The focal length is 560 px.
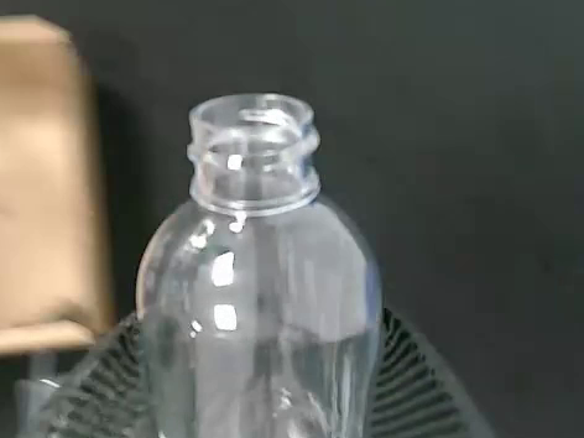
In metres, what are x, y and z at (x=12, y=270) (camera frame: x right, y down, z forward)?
(-0.147, 0.027, 0.296)

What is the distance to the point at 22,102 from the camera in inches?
12.32

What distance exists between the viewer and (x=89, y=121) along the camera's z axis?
1.038 feet

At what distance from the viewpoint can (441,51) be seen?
1.119 feet

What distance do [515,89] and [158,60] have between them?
0.694 feet

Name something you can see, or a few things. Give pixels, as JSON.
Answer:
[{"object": "bottle", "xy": [257, 183]}]

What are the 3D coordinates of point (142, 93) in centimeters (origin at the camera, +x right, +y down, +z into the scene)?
(-8.5, -7.2, 32.2)

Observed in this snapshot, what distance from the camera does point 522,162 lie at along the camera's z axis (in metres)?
0.328

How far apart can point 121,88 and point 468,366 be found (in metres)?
0.247

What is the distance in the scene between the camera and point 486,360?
0.303m

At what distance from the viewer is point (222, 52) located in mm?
331

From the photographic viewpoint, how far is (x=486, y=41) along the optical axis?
34.5 cm

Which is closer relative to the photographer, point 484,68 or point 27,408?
point 27,408

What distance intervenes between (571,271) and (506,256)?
0.121 ft

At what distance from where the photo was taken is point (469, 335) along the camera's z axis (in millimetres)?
305
